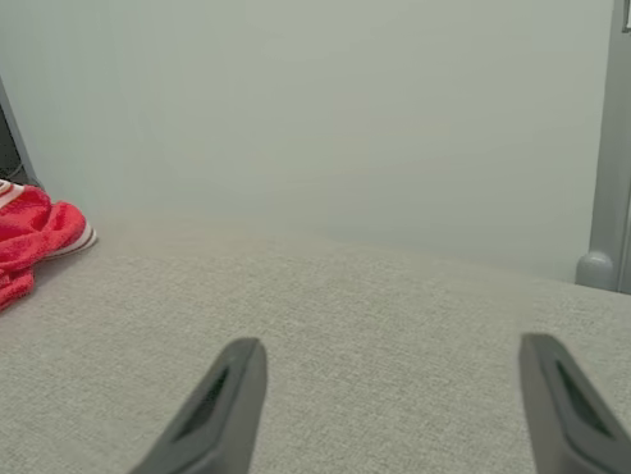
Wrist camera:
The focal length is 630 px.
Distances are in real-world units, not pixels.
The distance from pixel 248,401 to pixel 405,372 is 227 millimeters.
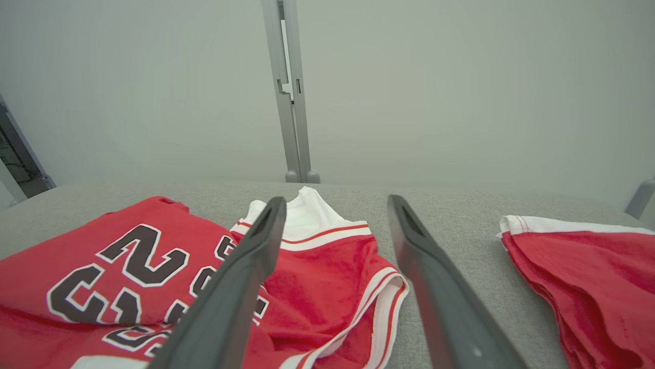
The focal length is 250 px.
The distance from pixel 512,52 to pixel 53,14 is 1195 millimeters.
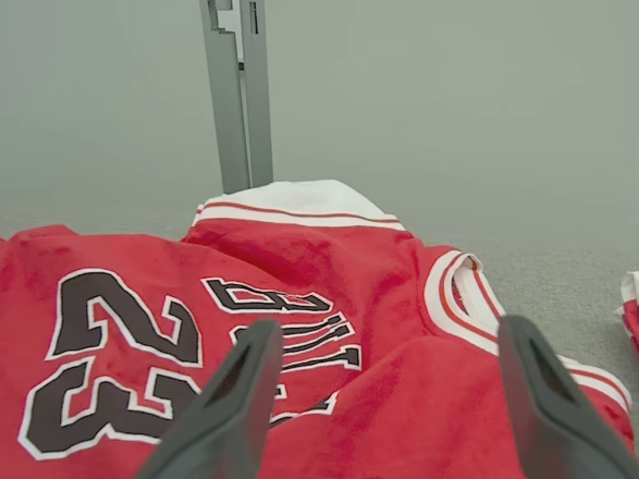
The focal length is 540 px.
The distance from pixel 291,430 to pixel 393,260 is 164 millimeters.
